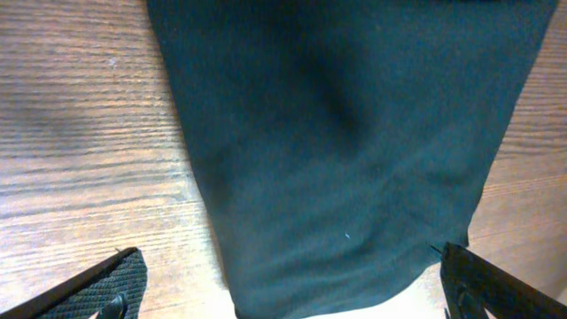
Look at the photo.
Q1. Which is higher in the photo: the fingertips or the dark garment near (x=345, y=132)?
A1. The dark garment near (x=345, y=132).

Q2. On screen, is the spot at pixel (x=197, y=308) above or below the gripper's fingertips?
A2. Below.

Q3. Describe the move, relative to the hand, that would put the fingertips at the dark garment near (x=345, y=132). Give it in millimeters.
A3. Right: 32 mm; up: 23 mm; forward: 66 mm.

